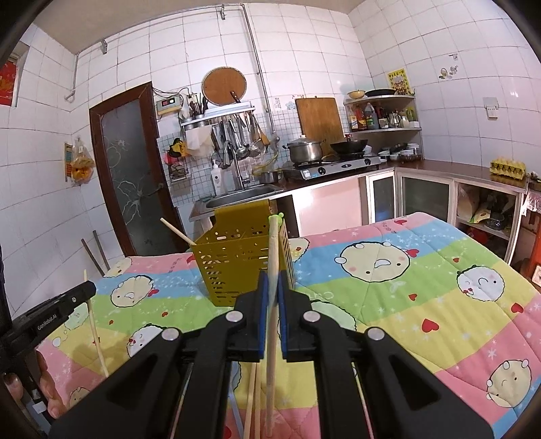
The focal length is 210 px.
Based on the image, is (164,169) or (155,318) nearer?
(155,318)

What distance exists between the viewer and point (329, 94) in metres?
1.705

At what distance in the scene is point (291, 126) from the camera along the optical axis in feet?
5.527

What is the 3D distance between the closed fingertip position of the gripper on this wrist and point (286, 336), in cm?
6.0

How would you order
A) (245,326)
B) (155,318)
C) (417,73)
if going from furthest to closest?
(417,73), (155,318), (245,326)

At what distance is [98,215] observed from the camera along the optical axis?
4.549 feet

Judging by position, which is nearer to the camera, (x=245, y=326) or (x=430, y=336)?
(x=245, y=326)

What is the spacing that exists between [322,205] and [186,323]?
3.927 feet

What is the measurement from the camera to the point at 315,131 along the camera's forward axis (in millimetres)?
1735

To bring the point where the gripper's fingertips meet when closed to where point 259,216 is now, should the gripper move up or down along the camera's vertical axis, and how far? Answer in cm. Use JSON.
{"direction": "up", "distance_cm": 4.5}

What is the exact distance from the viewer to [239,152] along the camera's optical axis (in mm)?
1524

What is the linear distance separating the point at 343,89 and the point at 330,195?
126.9 centimetres

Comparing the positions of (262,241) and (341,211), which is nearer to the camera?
(262,241)

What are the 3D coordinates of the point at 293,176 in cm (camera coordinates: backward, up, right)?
(-142.9, 31.4, 15.4)

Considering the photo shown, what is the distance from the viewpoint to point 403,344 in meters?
0.188

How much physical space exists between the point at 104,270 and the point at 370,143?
9.457 feet

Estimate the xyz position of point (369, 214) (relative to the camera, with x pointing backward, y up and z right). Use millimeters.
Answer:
(-1448, 54, 738)

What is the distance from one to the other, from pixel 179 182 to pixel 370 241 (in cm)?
151.7

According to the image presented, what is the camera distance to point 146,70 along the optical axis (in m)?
1.187

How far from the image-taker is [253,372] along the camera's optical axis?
213 mm

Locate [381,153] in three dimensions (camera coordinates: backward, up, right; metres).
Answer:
(-1.855, 0.708, 1.134)

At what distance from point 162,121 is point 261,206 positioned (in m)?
1.544

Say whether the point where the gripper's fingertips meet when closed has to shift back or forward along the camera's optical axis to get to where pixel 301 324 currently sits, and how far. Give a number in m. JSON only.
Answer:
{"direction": "back", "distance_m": 0.055}

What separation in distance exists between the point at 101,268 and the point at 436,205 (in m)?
2.728

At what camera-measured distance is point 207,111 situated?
1.416 metres

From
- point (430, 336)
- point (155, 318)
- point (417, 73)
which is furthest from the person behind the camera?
point (417, 73)

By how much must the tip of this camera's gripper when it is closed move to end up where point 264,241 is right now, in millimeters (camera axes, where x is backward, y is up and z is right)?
(-174, 8, -10)
